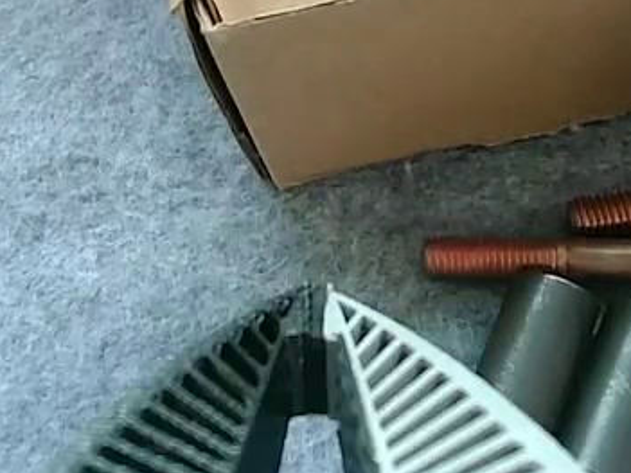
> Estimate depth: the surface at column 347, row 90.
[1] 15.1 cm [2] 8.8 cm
1
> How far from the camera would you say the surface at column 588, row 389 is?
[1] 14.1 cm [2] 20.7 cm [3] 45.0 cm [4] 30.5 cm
1
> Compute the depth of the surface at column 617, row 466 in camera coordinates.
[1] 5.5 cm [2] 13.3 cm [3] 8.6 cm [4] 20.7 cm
2
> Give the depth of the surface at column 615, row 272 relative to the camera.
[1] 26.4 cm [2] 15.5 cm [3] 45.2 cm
2
